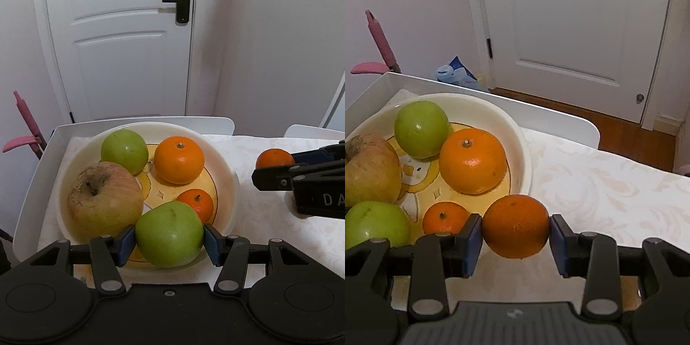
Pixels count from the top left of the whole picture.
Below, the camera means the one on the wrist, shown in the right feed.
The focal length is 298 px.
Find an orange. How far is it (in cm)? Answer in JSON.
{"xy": [516, 227], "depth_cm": 12.9}
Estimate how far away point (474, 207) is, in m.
0.25
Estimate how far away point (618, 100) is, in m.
1.27
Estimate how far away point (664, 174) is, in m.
0.26
